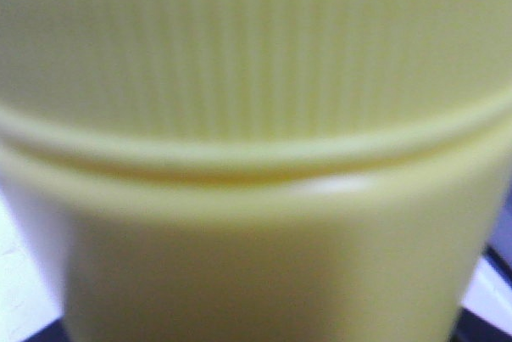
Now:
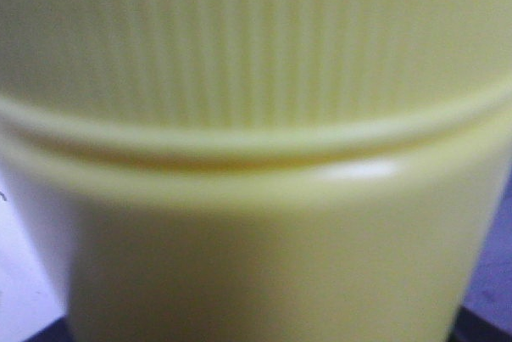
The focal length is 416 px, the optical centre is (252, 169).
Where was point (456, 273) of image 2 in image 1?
moved
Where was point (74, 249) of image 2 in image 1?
moved
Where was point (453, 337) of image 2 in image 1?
on the gripper
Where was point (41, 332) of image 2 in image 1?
on the gripper
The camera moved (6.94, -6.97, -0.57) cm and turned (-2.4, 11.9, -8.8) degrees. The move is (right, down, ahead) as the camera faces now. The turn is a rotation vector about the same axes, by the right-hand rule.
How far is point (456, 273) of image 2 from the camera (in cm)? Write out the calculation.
Same point in image 1: it moved, so can't triangulate
Estimated depth ≈ 6.1 cm
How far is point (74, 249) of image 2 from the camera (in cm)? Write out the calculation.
Same point in image 1: it moved, so can't triangulate
Estimated depth ≈ 4.7 cm
